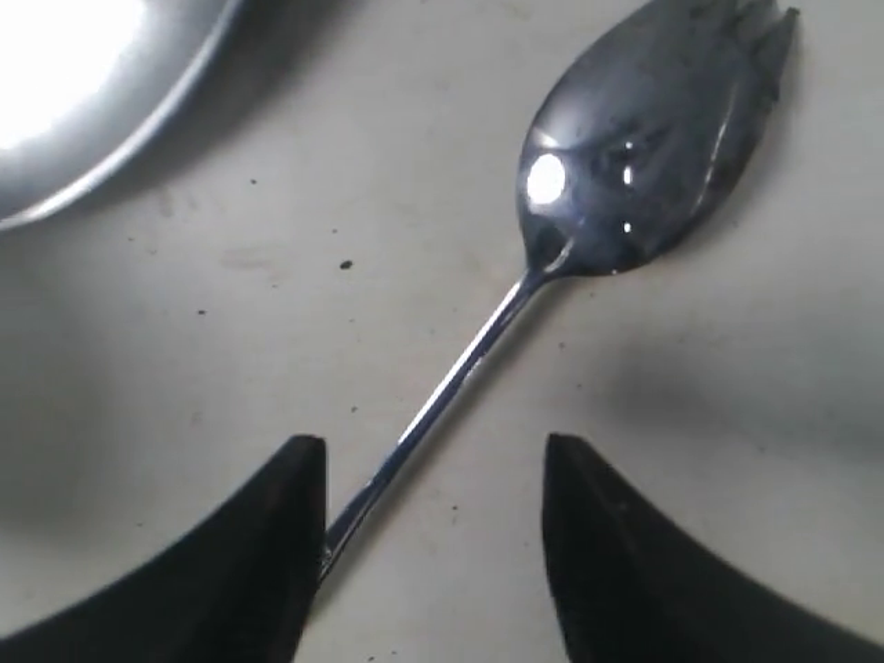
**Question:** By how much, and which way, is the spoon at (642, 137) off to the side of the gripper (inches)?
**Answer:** My estimate is 1.6 inches right.

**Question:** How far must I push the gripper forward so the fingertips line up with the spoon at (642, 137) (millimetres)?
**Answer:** Estimated 32 millimetres.

